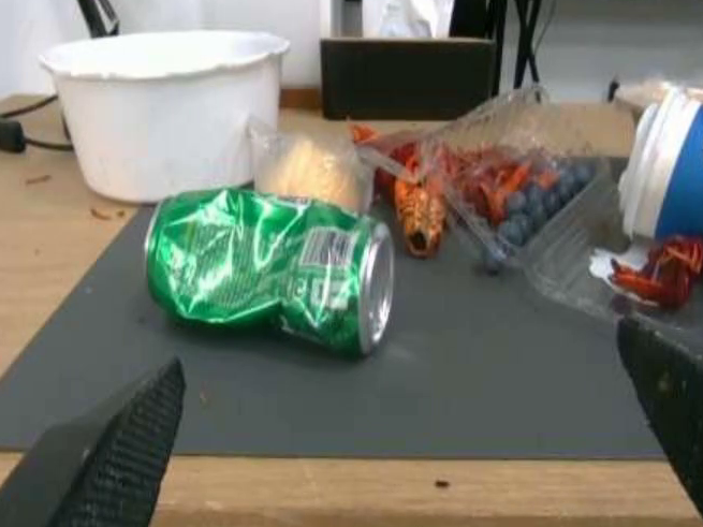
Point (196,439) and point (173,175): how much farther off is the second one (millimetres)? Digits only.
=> 213
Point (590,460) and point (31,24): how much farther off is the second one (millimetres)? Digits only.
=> 553
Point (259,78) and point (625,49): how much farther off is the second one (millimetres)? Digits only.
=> 2178
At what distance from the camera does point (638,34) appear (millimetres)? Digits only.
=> 2616
